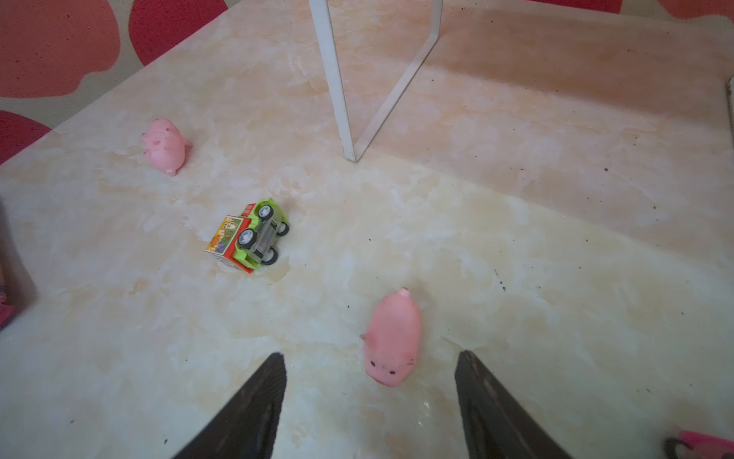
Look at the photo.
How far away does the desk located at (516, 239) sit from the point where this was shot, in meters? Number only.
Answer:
0.188
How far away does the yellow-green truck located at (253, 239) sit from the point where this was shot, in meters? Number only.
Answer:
0.176
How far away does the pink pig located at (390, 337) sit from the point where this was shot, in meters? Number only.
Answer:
0.147
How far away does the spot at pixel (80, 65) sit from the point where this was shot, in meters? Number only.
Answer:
0.357
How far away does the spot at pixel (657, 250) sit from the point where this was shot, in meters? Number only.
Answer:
0.173
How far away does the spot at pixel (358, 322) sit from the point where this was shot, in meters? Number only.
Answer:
0.172
